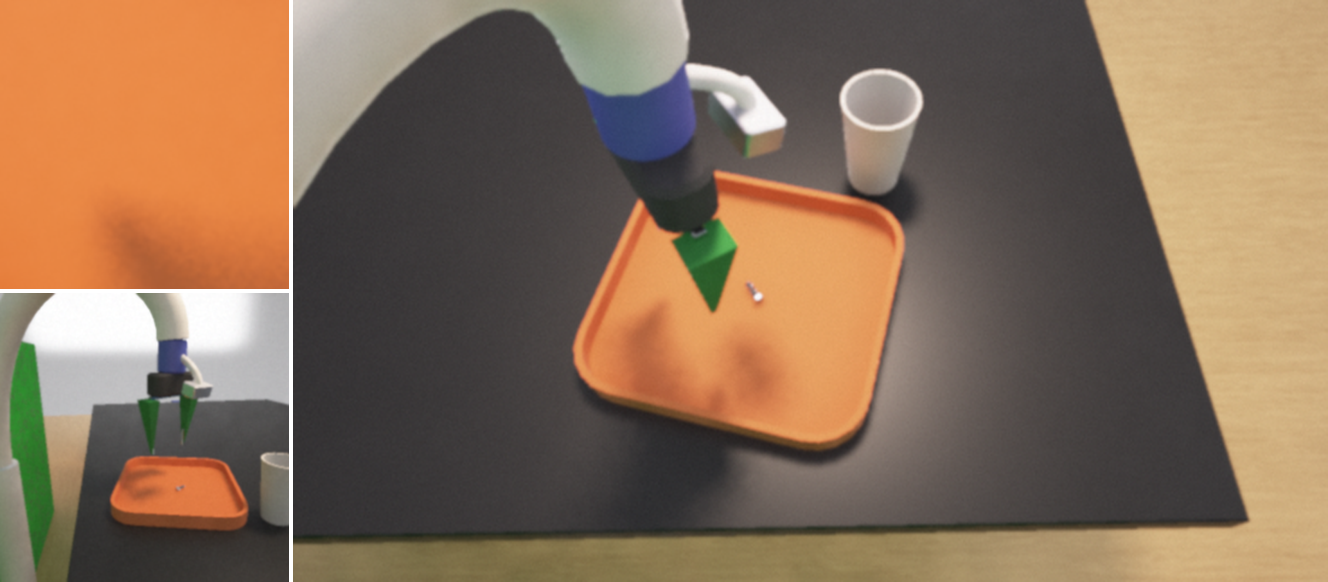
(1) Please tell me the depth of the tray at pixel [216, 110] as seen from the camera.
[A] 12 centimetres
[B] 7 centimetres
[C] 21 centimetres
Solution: [C] 21 centimetres
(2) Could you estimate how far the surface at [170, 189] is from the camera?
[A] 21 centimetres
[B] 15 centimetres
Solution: [A] 21 centimetres
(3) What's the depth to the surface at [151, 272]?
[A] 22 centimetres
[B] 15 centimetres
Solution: [A] 22 centimetres
